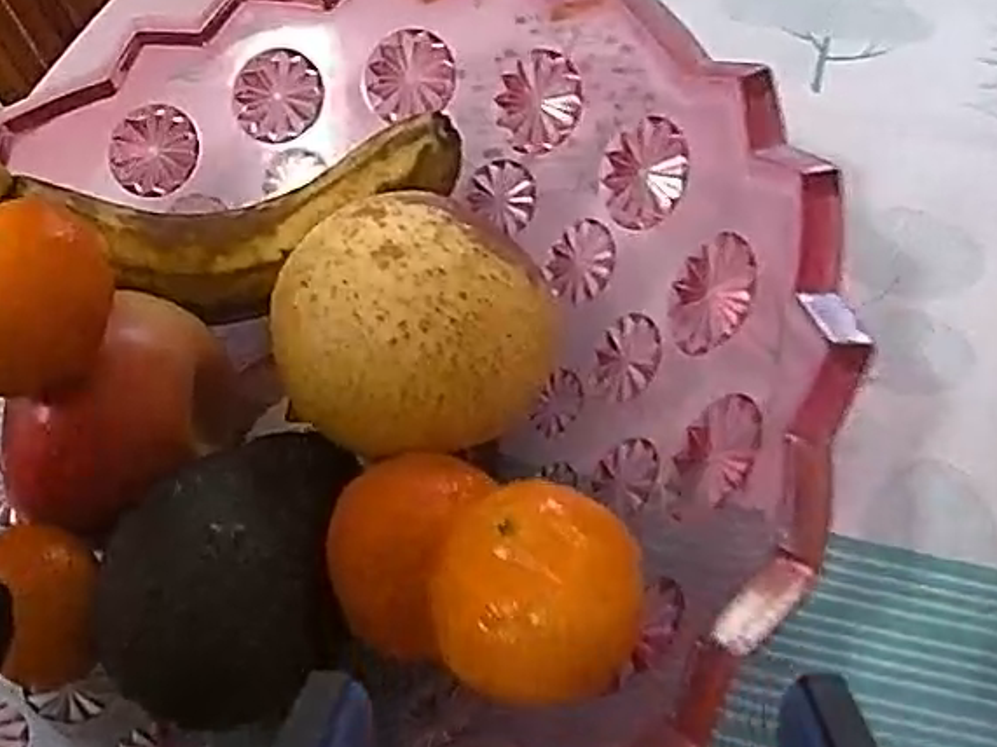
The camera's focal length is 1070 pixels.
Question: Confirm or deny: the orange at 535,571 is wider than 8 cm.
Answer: no

